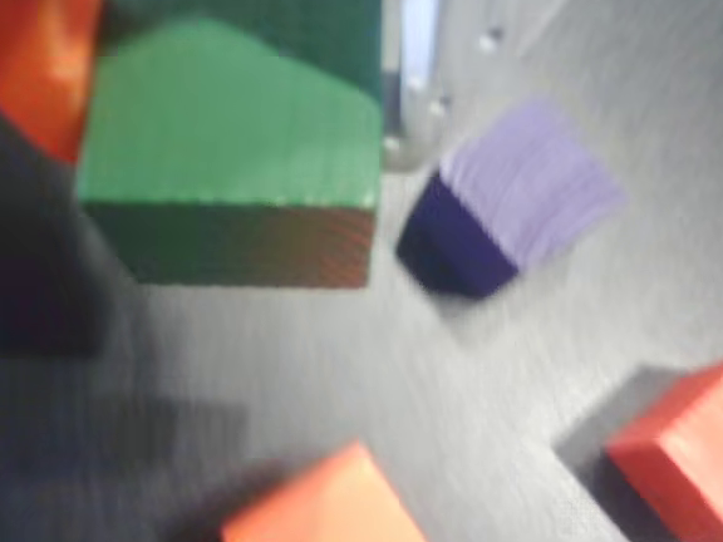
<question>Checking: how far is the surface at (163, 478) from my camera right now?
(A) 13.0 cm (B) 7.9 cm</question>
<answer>(A)</answer>
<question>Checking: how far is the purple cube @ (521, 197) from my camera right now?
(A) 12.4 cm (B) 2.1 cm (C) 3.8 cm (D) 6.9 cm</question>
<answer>(A)</answer>
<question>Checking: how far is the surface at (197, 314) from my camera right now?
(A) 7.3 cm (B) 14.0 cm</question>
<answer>(B)</answer>
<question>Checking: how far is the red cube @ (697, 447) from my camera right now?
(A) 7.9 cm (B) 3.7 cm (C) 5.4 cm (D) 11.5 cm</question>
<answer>(D)</answer>
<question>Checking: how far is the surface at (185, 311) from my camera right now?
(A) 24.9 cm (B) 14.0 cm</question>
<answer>(B)</answer>
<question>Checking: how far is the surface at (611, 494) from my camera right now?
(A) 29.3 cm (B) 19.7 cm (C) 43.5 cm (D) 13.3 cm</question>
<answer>(D)</answer>
